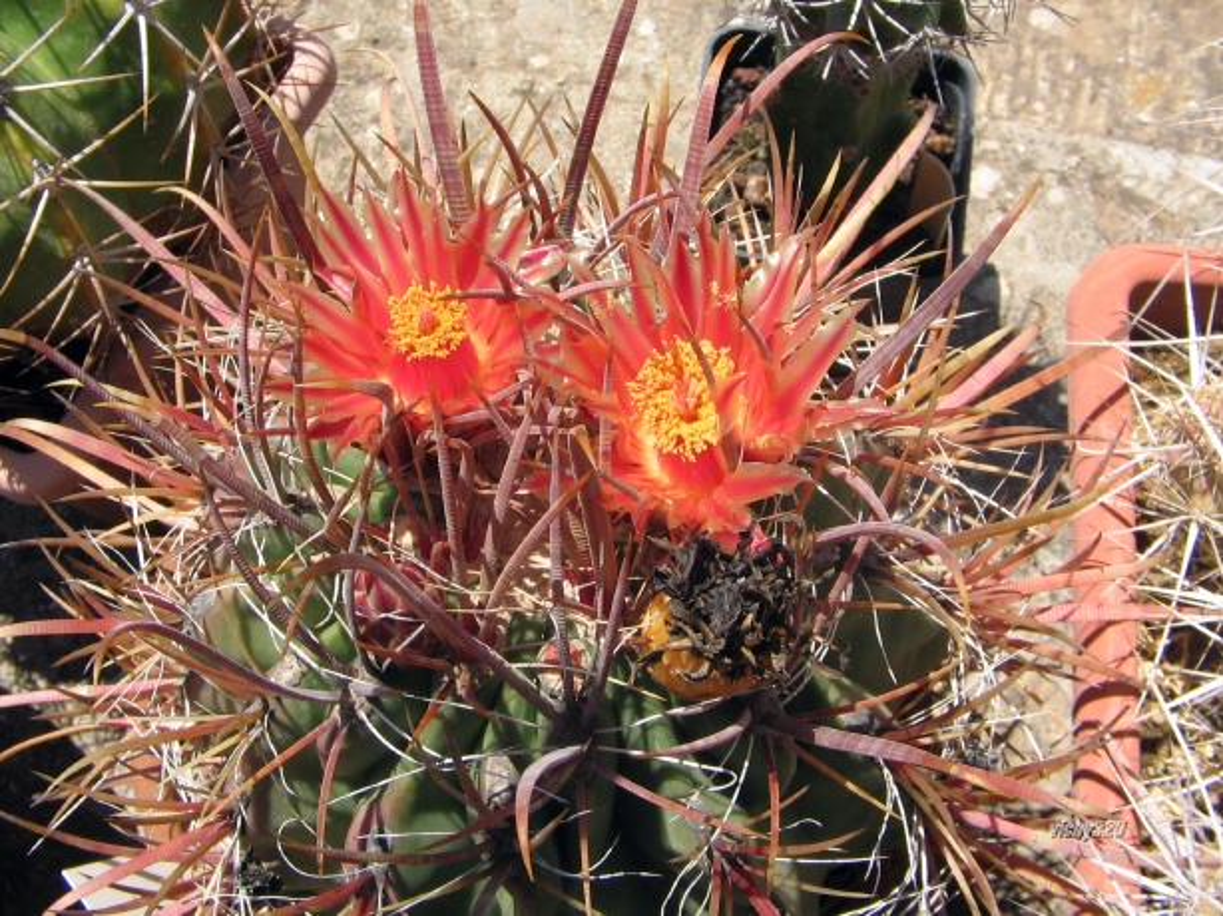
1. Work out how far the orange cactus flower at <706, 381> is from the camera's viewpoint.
14.4 inches
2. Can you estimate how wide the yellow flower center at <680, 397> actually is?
0.9 inches
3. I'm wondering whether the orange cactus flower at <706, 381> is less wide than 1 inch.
No
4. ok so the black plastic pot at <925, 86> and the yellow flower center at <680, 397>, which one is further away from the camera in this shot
The black plastic pot
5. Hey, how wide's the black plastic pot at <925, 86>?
3.6 inches
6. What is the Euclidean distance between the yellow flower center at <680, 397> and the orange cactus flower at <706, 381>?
0.3 inches
